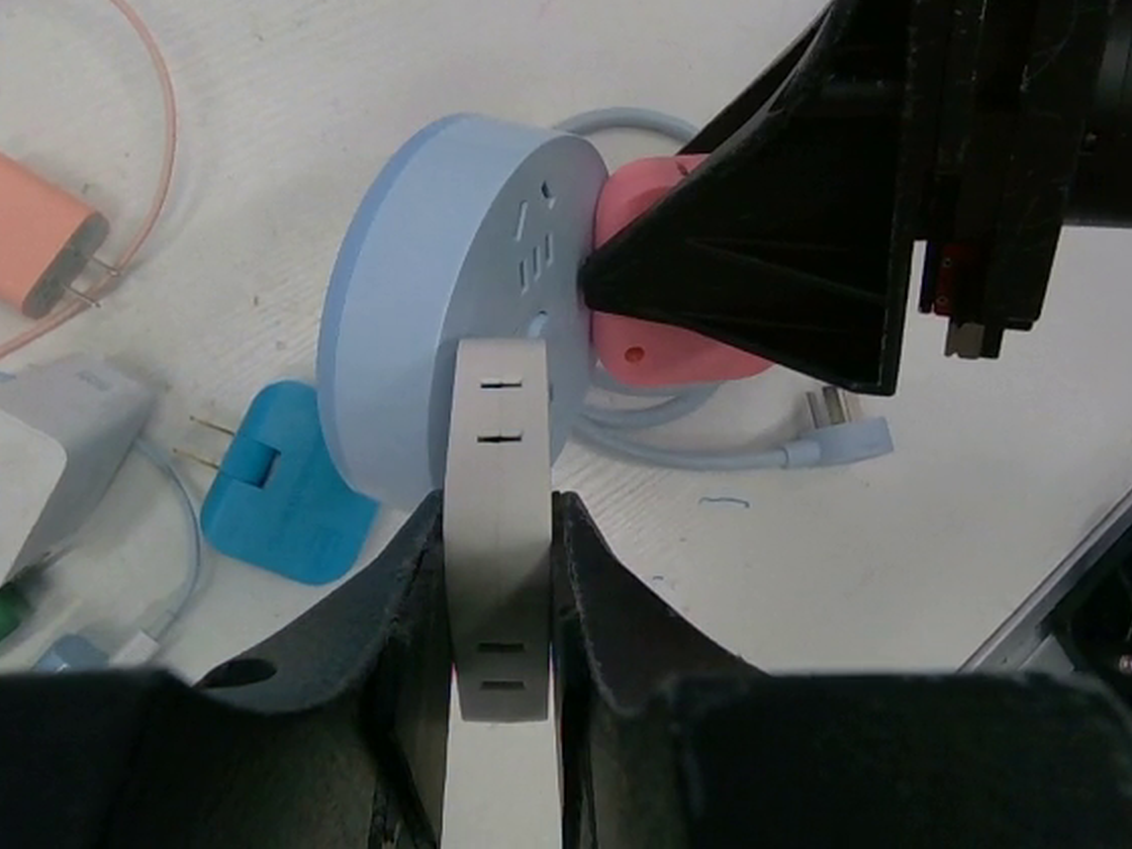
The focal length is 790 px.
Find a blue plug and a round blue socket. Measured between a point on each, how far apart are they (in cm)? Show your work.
Blue plug: pixel (281, 514), depth ~ 27.3 cm
Round blue socket: pixel (469, 237), depth ~ 15.1 cm
Gap in the image plane ~ 10.9 cm
Depth gap = 27.3 - 15.1 = 12.2 cm
Total distance = sqrt(gap in the image plane**2 + depth gap**2) = sqrt(10.9**2 + 12.2**2) = 16.4 cm
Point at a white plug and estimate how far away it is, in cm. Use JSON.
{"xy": [29, 453], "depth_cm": 20.8}
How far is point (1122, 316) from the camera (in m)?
0.416
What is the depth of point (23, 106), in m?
0.278
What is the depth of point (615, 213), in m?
0.198
